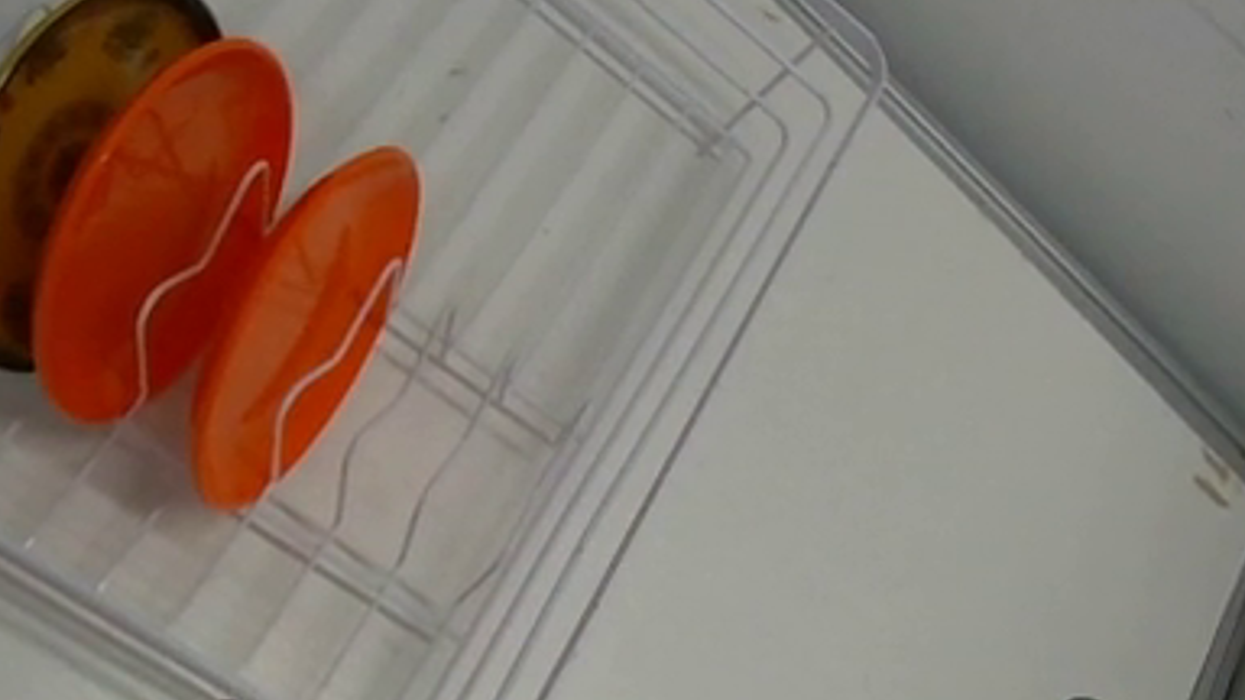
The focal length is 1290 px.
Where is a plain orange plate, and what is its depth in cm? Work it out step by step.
Location: (173, 192)
Edges: (62, 408), (259, 47)
Size in pixels = sqrt((259 - 62)^2 + (408 - 47)^2) = 411 px
Physical size: about 14.5 cm
Distance from the camera = focal length * physical size / size in pixels = 1290 * 14.5 / 411 = 45.5 cm
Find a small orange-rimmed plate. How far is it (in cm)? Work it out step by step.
Location: (296, 345)
Edges: (214, 504), (391, 151)
Size in pixels = sqrt((391 - 214)^2 + (504 - 151)^2) = 395 px
Physical size: about 14.3 cm
Distance from the camera = focal length * physical size / size in pixels = 1290 * 14.3 / 395 = 46.7 cm
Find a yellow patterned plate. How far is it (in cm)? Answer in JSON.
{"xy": [102, 46], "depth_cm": 42.2}
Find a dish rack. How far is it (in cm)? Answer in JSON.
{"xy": [620, 92], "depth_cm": 66.1}
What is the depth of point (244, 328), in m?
0.435
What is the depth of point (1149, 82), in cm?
70.3
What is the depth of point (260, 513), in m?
0.534
